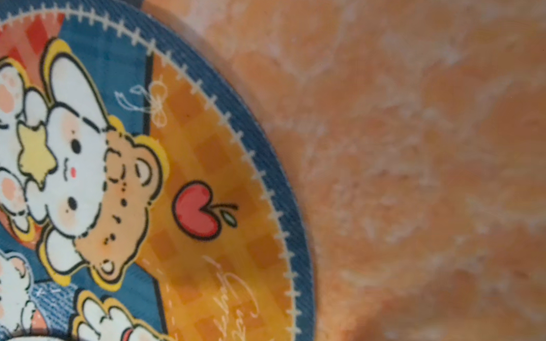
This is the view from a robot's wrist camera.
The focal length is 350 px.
The picture puts pixel (x=329, y=228) at a depth of 92 mm.
From the lens, pixel (x=234, y=284) is about 102 mm away.
The segment joining pixel (x=280, y=132) and pixel (x=234, y=284) has a length of 44 mm.
The estimated depth of pixel (x=255, y=143) from the camera is 92 mm.
The range from the camera to pixel (x=416, y=292) is 91 mm.
The camera sees pixel (x=200, y=277) at a depth of 104 mm.
